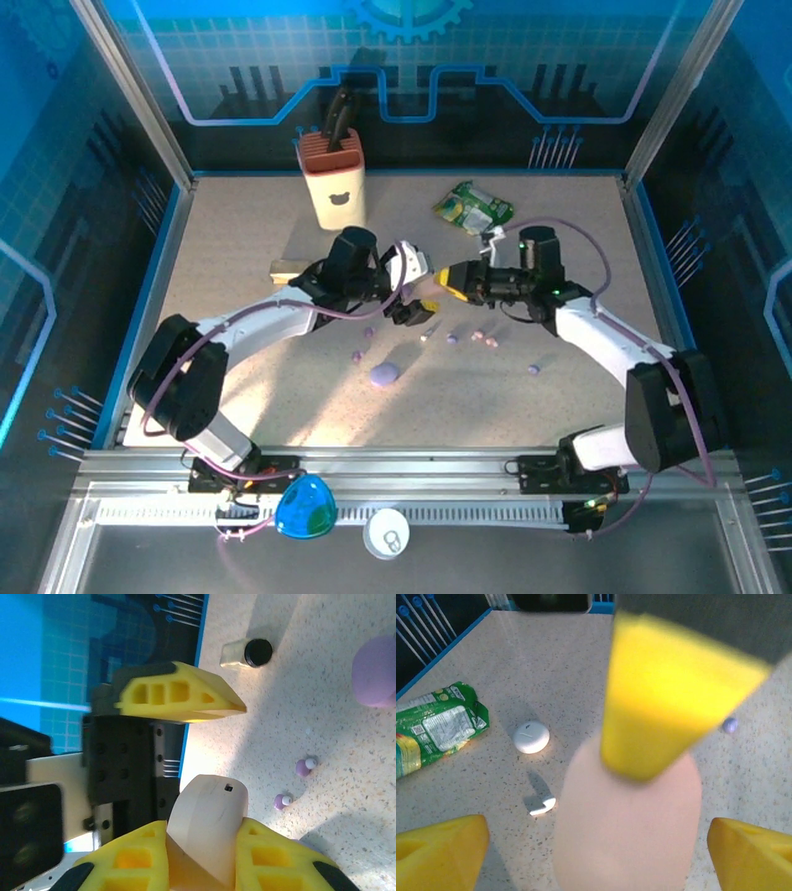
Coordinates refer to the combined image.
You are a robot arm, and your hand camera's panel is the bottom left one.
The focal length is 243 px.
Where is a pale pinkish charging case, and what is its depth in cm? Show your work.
Position in the image: (207, 823)
Edges: (166, 828), (235, 839)
Size in pixels = sqrt((235 - 166)^2 + (839 - 828)^2) = 70 px
Real size ≈ 2.3 cm
Depth = focal length * real size / size in pixels = 243 * 2.3 / 70 = 8.0 cm
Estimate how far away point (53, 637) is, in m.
0.619
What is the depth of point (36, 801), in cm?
10.8
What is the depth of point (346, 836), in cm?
24.0
